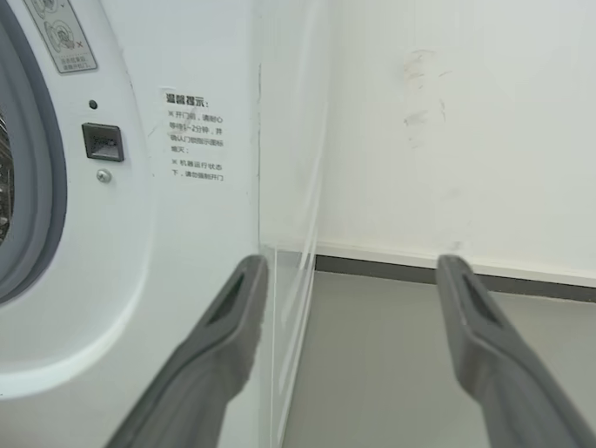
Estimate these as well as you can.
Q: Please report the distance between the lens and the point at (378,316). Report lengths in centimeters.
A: 87.1 cm
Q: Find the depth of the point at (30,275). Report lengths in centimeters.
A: 34.8 cm
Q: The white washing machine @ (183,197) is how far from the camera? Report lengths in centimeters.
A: 26.8 cm
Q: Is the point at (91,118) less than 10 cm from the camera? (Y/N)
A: N
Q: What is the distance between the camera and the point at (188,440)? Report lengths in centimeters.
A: 7.1 cm
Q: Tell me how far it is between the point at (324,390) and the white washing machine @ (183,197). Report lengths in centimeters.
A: 54.2 cm
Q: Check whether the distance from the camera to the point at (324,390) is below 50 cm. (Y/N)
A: N
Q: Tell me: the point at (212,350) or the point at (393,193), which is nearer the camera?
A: the point at (212,350)
